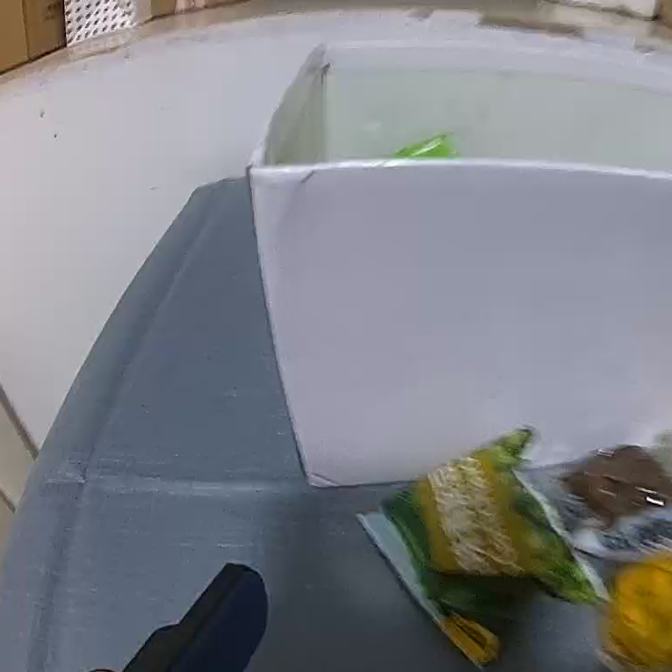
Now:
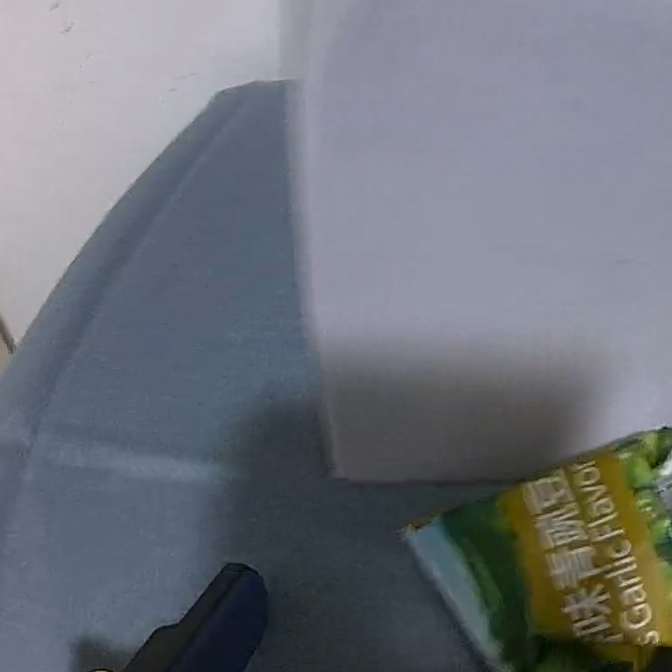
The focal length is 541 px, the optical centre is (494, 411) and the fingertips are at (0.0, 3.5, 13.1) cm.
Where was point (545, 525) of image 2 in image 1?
[441, 498]
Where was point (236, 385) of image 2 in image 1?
[237, 425]
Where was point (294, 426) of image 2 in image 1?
[282, 450]
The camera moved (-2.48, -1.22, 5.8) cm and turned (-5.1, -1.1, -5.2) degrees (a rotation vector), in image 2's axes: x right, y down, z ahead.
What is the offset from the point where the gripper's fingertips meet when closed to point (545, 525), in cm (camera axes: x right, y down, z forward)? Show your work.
Same point in image 1: (441, 498)
Lens distortion: small
Without the rotation = (441, 498) rotated by (5.1, 1.1, 5.2) degrees = (447, 445)
Parallax in x = 447 − 545 = -98 px
Pixels from centre = 447 − 494 = -47 px
Depth = (focal length × move right − pixels from centre × move ahead) / parallax = (541 × (-2.48) − (-47) × 5.8) / (-98) = (-1341.68 − (-272.6)) / (-98) = -1069.08 / (-98) = 10.9 cm
Right of the camera = (x − centre x) × depth / focal length = (545 − 494) × 10.9 / 541 = 1.0 cm
Down from the camera = (y − centre y) × depth / focal length = (525 − 411) × 10.9 / 541 = 2.3 cm
From the fingertips = (right, down, depth) − fingertips = (1.0, 2.3, 10.9) − (0.0, 3.5, 13.1) = (1.0, -1.2, -2.2) cm
Is that point where the fingertips would close? maybe
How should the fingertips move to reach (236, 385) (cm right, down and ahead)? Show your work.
Same point in image 1: (237, 425)
Lens distortion: too large to triangulate
Depth ≈ 14.5 cm
Right of the camera ≈ -7.5 cm
Down from the camera ≈ -0.8 cm
From the fingertips = (right, down, depth) − fingertips = (-7.5, -0.8, 14.5) − (0.0, 3.5, 13.1) = (-7.5, -4.3, 1.4) cm
Is that point where the fingertips would close? no
